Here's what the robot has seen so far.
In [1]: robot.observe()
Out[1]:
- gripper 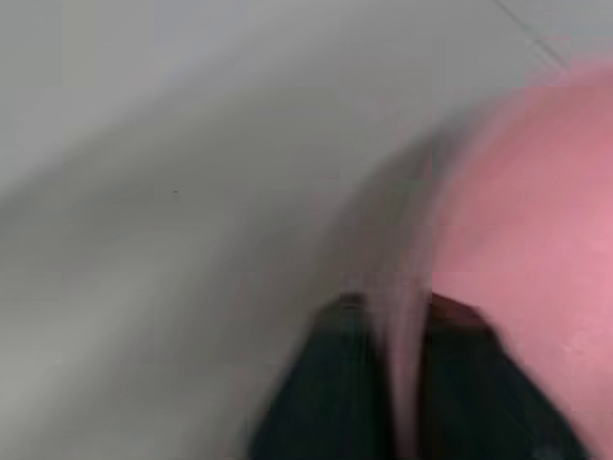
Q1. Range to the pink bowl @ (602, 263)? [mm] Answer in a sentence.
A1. It's roughly 131 millimeters from the lens.

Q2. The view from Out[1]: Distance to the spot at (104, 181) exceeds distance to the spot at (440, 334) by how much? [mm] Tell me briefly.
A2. Just about 65 millimeters.

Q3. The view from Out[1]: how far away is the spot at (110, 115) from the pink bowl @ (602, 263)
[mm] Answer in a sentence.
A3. My estimate is 124 millimeters.

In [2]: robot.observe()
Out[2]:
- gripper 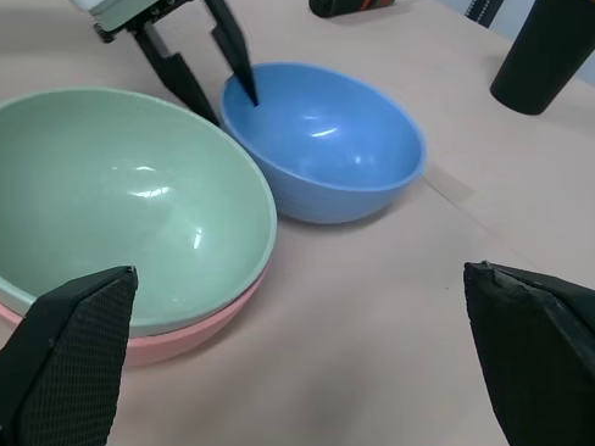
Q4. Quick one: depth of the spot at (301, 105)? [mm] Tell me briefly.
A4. Around 355 millimeters.

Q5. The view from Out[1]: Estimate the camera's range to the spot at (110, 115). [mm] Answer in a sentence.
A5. The depth is 144 millimeters.

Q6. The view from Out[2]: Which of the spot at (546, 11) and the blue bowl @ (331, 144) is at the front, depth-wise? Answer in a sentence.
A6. The nearer one is the blue bowl @ (331, 144).

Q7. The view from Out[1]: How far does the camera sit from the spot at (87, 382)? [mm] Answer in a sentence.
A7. It's roughly 117 millimeters from the lens.

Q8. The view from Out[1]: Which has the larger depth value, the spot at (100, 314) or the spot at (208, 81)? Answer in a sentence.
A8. The spot at (208, 81) is farther.

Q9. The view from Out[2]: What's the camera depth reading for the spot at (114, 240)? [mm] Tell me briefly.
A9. Estimated at 250 millimeters.

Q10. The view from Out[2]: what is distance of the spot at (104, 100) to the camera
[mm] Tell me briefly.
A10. Looks like 242 millimeters.

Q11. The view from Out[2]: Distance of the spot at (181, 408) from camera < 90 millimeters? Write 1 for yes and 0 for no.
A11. 0

